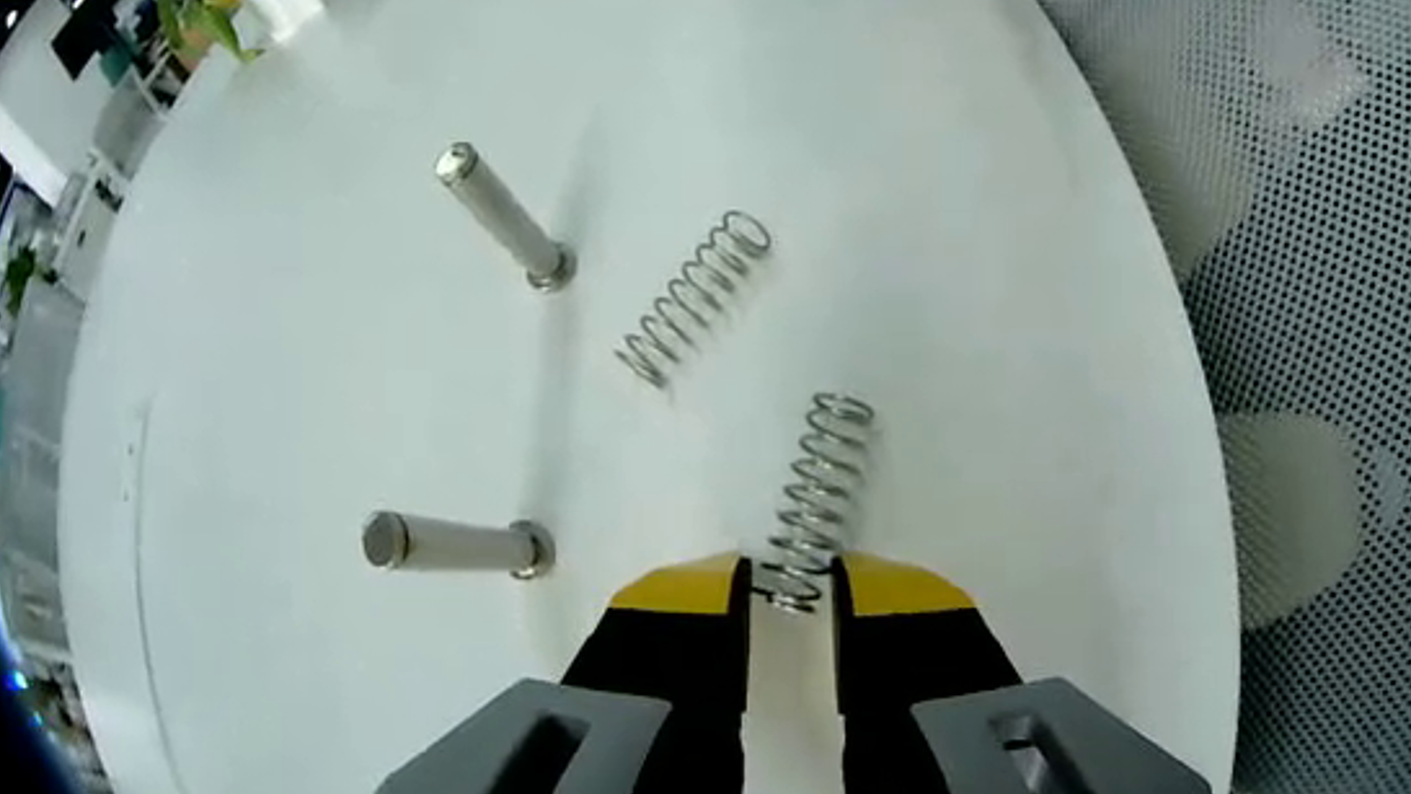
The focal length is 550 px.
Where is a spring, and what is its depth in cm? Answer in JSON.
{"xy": [691, 301], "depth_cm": 15.4}
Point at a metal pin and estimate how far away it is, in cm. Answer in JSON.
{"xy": [461, 169], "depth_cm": 10.9}
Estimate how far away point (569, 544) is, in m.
0.130
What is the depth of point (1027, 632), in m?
0.111
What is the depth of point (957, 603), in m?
0.085
